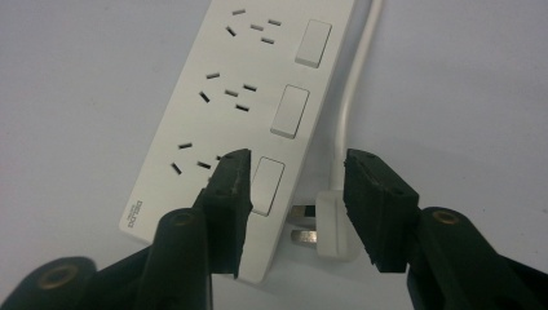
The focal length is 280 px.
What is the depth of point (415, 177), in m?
0.171
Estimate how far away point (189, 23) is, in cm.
20.0
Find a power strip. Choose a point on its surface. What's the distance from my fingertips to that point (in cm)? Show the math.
Where the fingertips would meet: pixel (295, 171), depth ≈ 11.2 cm
Power strip: pixel (246, 102), depth ≈ 16.1 cm
Forward = object depth − fingertip depth = 16.1 − 11.2 = 4.9 cm
Right of the fingertips ≈ -2.4 cm
Down from the fingertips ≈ -3.6 cm
Distance = √(forward² + right² + down²) = √(4.9² + (-2.4)² + (-3.6)²) = 6.5 cm
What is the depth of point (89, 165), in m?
0.186
